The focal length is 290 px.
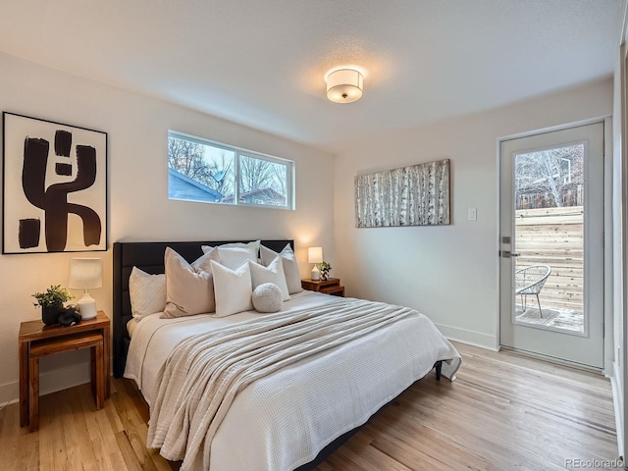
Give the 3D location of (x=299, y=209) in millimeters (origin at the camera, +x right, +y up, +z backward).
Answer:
(-197, 360, -4055)

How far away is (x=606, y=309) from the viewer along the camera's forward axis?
249cm

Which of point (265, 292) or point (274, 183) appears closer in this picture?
point (265, 292)

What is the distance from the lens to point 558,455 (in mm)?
1589

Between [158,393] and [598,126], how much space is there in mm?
3911

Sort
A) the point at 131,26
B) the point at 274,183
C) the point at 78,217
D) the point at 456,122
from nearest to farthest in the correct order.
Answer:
the point at 131,26
the point at 78,217
the point at 456,122
the point at 274,183

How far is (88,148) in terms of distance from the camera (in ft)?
7.81

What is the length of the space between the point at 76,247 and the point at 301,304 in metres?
1.88

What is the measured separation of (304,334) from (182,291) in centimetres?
110

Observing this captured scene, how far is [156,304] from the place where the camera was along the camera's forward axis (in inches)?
93.0

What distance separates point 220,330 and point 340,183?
3.14 m

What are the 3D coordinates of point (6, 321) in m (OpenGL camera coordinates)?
(-2.18, -0.61, -2.08)

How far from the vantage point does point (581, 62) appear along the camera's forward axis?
216 cm

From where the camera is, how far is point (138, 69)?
224cm

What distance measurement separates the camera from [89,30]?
1819 millimetres

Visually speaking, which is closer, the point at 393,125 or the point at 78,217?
the point at 78,217

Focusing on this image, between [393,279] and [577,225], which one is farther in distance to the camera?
[393,279]

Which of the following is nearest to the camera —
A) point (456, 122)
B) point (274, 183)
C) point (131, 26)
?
point (131, 26)

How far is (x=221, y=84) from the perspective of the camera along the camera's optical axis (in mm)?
2475

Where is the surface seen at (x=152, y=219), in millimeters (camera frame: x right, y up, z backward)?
(-1505, 151, -2732)

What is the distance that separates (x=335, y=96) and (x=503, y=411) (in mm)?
2564

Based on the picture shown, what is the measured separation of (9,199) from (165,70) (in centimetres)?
144

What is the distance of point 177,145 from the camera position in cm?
297
